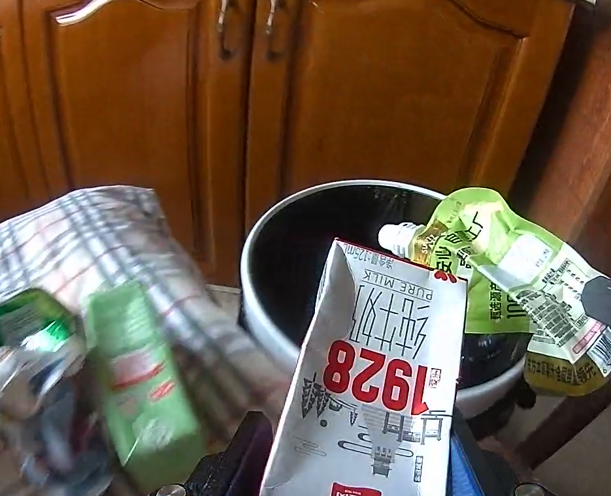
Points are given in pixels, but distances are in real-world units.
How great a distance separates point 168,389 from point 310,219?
197mm

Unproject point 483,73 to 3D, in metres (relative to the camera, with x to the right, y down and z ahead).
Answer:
(0.252, -0.272, 0.521)

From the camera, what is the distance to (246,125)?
0.637m

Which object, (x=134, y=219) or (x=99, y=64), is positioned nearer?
(x=134, y=219)

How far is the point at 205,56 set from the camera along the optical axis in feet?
1.865

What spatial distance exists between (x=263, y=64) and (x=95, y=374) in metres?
0.537

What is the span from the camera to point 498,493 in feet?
0.223

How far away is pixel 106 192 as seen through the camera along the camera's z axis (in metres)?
0.345

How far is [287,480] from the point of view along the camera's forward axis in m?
0.083

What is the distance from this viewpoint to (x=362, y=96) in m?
0.582

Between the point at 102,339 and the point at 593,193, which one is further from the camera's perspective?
the point at 593,193

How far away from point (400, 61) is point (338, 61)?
0.089 meters

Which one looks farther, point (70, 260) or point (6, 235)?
point (6, 235)

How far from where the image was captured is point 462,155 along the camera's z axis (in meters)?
0.609

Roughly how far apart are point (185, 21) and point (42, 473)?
1.994 feet

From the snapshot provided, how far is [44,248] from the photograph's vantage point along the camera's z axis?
0.264m

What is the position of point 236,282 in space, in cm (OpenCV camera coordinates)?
(-14.7, 7.1, 85.4)

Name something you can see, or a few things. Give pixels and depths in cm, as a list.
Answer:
- green carton [140,384]: 14.3 cm
- pouch [506,286]: 16.1 cm
- round white-rimmed trash bin [264,253]: 27.1 cm
